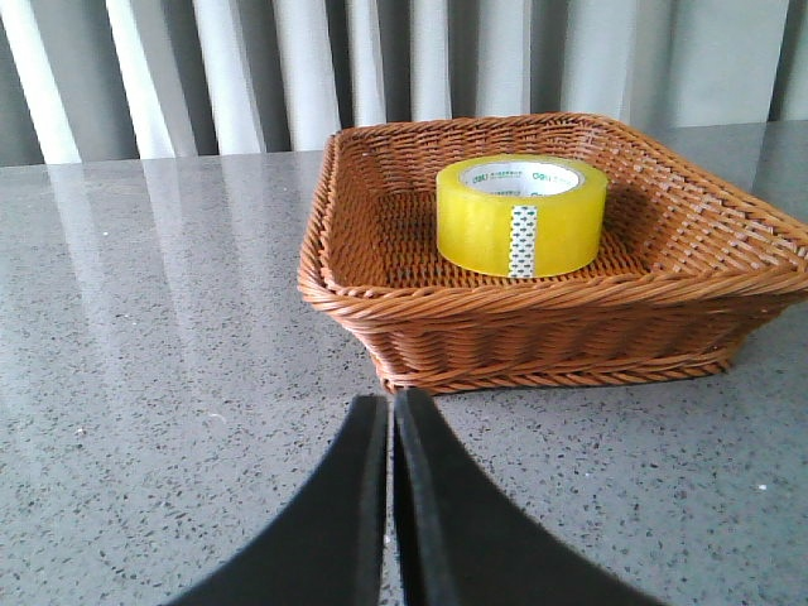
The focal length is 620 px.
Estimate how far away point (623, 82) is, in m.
0.729
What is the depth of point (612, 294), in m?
0.254
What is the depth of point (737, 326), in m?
0.282
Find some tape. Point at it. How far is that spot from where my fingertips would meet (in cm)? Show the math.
Where the fingertips would meet: at (402, 454), depth ≈ 11.6 cm
Tape: at (520, 215), depth ≈ 36.5 cm
Ahead = object depth − fingertip depth = 36.5 − 11.6 = 24.9 cm
Right of the fingertips ≈ 6.9 cm
Down from the fingertips ≈ -7.0 cm
Total distance = √(ahead² + right² + down²) = √(24.9² + 6.9² + (-7.0)²) = 26.8 cm
